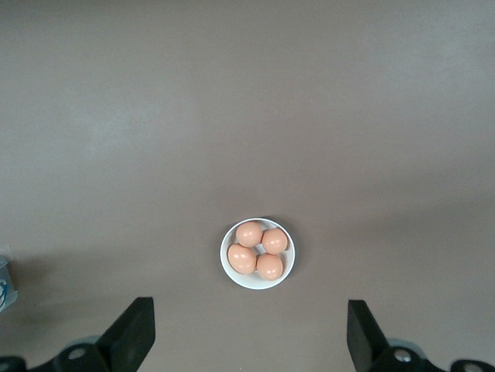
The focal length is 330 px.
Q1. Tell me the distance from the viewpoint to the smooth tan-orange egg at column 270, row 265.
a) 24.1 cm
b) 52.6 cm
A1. b

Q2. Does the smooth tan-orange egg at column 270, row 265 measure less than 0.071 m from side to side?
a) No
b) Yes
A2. b

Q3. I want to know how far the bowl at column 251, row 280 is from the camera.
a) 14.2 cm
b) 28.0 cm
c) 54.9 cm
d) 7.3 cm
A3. c

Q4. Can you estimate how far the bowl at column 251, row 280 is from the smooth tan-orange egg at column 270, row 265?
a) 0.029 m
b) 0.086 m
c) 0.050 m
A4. c

